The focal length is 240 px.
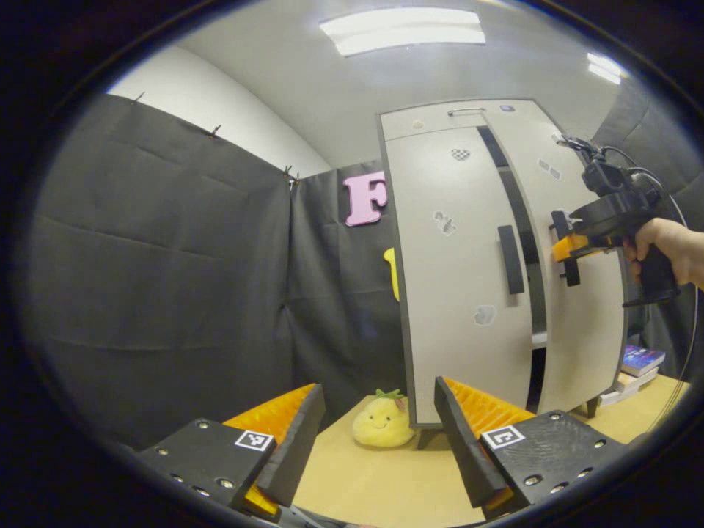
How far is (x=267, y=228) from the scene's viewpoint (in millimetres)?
1120

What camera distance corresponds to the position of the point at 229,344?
30.25 inches

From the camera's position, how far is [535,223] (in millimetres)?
372

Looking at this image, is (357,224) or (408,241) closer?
(408,241)

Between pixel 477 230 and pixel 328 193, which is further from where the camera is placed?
pixel 328 193

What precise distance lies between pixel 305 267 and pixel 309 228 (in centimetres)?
23.7

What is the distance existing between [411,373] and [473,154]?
59.6 centimetres

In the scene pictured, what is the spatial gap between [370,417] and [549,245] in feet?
2.14

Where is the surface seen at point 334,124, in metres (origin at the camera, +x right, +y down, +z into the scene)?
(-0.233, -1.742, 2.162)

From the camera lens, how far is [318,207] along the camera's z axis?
4.116 ft

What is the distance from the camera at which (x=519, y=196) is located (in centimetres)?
39.7

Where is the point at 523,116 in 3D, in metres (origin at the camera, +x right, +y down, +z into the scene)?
(0.475, -0.495, 0.404)

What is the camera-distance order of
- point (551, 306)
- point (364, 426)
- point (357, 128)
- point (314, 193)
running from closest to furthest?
point (551, 306) → point (364, 426) → point (314, 193) → point (357, 128)

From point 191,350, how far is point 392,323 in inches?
33.39

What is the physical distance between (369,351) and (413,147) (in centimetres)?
95.9

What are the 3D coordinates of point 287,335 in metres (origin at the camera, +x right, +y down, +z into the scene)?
(-0.313, 0.384, 1.049)

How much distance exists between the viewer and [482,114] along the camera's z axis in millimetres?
460

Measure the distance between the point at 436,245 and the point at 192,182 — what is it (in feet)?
3.10

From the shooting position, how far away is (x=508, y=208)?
40.3cm

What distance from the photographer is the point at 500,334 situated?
37.4 centimetres

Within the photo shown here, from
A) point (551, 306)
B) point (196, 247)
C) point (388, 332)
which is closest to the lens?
point (551, 306)

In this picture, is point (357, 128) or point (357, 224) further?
point (357, 128)

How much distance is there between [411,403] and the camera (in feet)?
1.40
